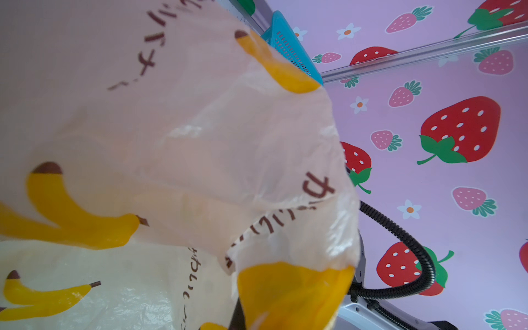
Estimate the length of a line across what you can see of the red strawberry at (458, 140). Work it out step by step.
Physical span ~ 17.2 cm
Opposite edges: (457, 103), (459, 162)
Span in the image = sqrt((459 - 457)**2 + (162 - 103)**2) = 59 px
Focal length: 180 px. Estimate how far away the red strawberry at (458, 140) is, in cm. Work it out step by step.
Depth = focal length * physical span / span in the image = 180 * 17.2 / 59 = 52.5 cm
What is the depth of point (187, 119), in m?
0.06
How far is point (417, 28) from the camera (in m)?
0.52
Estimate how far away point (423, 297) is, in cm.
61.7
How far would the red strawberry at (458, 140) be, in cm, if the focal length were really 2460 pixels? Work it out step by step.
Depth = focal length * physical span / span in the image = 2460 * 17.2 / 59 = 717.2 cm
